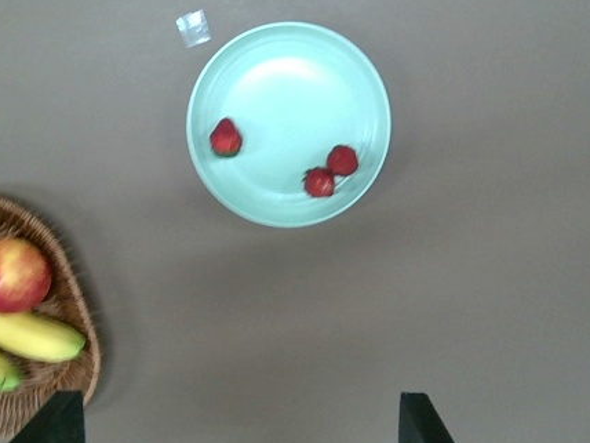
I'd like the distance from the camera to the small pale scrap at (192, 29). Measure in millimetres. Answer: 511 mm
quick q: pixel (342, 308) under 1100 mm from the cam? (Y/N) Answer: Y
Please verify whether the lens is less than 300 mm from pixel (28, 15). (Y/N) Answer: N
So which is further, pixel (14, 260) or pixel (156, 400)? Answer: Pixel (156, 400)
